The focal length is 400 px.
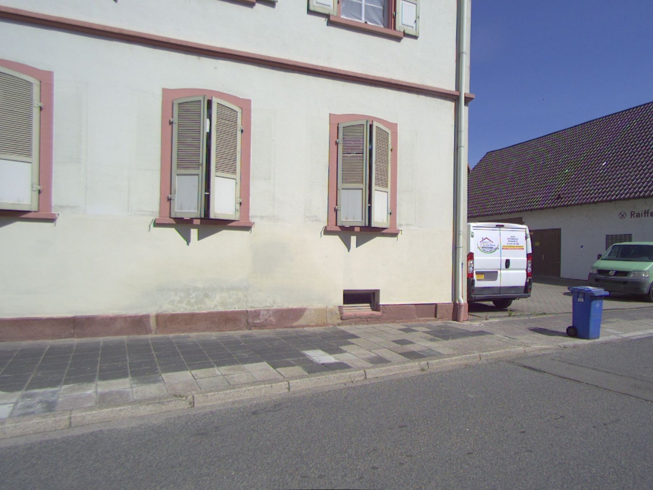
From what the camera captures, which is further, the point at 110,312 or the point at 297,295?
the point at 297,295

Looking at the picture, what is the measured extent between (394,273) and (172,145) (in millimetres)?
4545

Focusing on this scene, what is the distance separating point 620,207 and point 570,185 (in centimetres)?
330

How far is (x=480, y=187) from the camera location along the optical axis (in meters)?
29.2

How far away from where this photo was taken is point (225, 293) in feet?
22.2

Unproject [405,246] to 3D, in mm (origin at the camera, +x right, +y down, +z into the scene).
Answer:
(1559, 27, 7941)

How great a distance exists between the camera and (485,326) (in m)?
7.85

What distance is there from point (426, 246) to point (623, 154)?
18.3 metres

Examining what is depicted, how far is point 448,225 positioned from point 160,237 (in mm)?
5507

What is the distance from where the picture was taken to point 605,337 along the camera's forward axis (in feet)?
24.3

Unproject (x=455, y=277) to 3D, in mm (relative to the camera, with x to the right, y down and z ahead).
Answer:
(2664, 642, 8231)

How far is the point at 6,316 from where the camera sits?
18.8 feet

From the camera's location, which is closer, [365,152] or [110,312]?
[110,312]

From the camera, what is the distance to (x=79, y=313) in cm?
604

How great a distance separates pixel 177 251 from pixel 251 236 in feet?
3.93

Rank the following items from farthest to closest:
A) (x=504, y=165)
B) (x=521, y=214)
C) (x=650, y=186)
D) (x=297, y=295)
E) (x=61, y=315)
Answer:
1. (x=504, y=165)
2. (x=521, y=214)
3. (x=650, y=186)
4. (x=297, y=295)
5. (x=61, y=315)

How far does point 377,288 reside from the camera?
7.76m

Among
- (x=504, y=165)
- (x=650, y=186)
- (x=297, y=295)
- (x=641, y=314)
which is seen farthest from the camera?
(x=504, y=165)

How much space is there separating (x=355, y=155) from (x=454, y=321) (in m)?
3.67

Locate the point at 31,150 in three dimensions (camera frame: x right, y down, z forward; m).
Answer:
(-4.22, -1.29, 5.82)

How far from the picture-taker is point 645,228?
1778 cm

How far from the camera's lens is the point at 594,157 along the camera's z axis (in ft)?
71.7

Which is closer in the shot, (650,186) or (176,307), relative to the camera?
(176,307)
